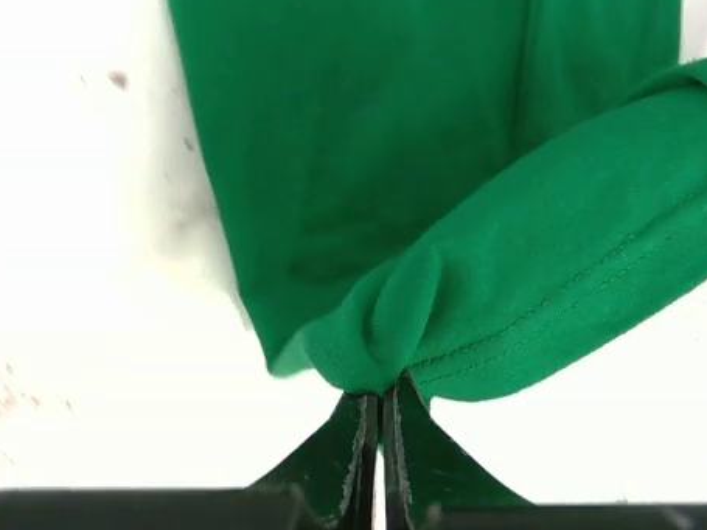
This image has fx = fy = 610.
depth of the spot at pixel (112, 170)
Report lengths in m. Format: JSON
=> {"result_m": 0.199}
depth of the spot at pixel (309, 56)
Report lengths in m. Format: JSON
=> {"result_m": 0.211}
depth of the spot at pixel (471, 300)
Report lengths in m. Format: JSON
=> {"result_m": 0.134}
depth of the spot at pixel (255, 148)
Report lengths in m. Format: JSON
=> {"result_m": 0.211}
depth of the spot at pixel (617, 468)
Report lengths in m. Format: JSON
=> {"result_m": 0.343}
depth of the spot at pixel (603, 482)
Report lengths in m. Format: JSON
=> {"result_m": 0.342}
